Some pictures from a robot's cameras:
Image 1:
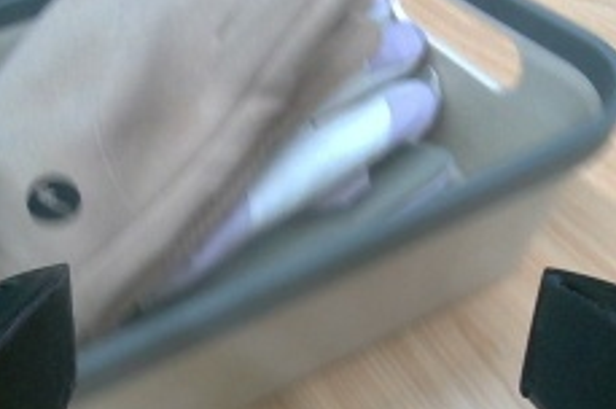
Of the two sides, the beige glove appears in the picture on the left.
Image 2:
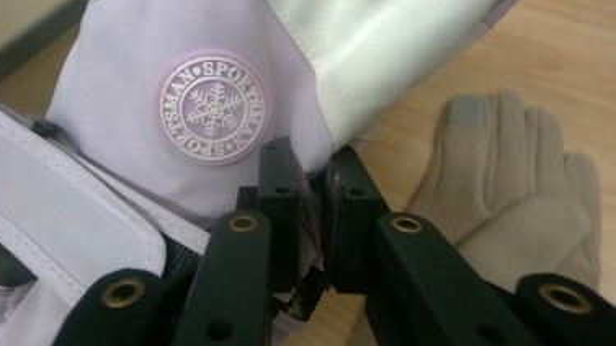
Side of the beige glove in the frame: right.
